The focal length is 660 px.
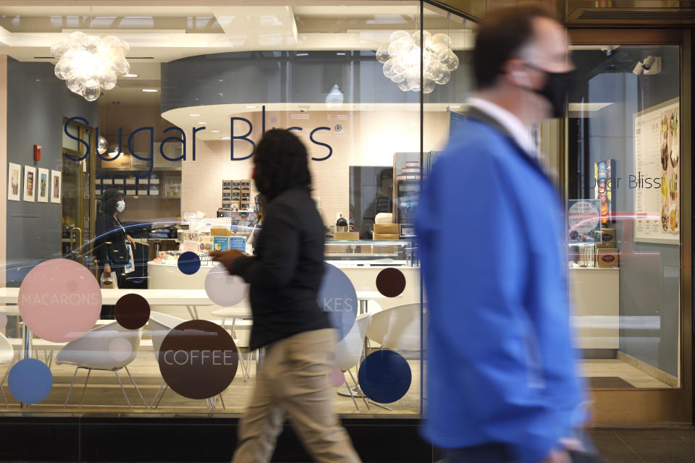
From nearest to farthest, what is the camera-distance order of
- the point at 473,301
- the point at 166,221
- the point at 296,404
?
the point at 473,301, the point at 296,404, the point at 166,221

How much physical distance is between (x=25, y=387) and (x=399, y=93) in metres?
2.49

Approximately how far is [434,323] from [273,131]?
4.25ft

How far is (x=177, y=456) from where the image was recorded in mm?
3344

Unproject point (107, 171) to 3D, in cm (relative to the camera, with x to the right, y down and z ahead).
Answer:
(-123, -31, 339)

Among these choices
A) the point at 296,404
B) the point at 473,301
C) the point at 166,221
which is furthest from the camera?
the point at 166,221

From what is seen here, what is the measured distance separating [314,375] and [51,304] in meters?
1.96

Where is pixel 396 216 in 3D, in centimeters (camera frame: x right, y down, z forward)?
(25, -8, 339)

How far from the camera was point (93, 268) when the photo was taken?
3.43 m

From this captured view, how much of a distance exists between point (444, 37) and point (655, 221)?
1.67 m

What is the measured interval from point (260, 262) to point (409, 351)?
1566 mm

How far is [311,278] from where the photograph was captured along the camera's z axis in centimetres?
213

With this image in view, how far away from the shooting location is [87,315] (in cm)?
343

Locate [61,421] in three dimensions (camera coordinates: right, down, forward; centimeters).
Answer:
(-147, 98, 339)

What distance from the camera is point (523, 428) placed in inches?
38.2

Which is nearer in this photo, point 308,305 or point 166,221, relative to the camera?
point 308,305

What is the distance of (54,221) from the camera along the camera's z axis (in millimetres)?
3432

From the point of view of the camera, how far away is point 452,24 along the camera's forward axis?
336cm

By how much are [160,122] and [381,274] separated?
139 cm

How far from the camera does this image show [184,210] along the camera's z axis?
11.1 feet

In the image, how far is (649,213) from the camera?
385 cm

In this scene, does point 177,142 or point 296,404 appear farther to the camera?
point 177,142

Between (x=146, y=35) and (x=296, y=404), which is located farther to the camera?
(x=146, y=35)
